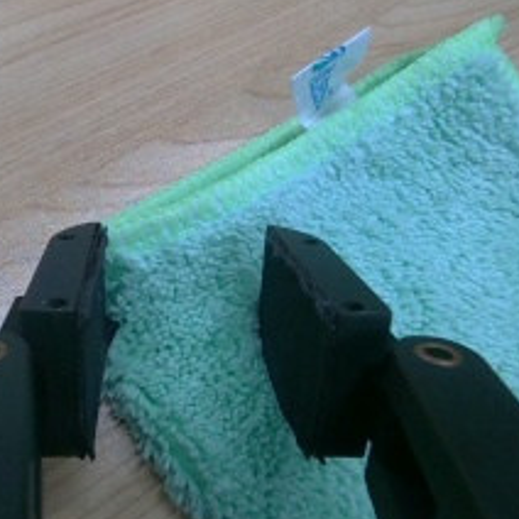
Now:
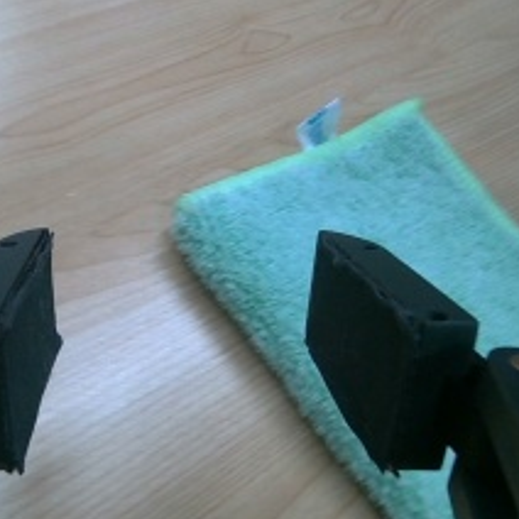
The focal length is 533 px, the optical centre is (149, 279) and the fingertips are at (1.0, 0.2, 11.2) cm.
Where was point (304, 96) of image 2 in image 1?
[294, 14]
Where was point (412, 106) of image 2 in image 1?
[488, 33]
